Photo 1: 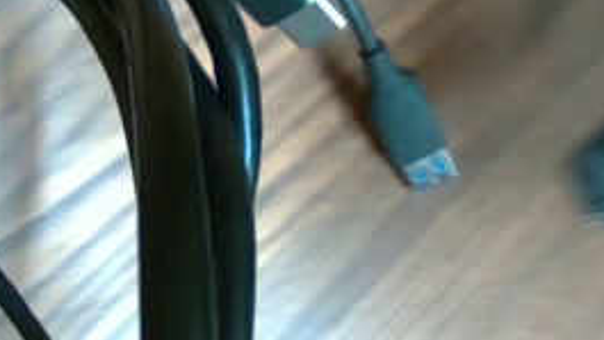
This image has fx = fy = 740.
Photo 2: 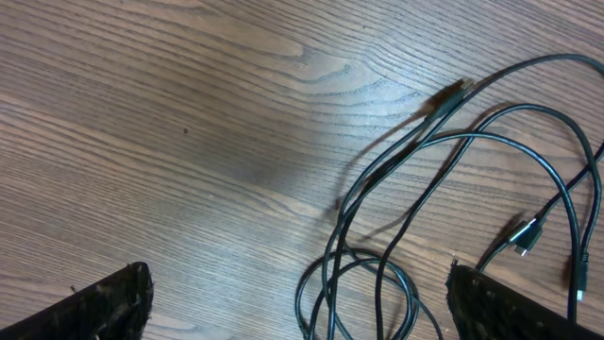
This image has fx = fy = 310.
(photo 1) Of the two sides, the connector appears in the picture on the right.
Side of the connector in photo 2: right.
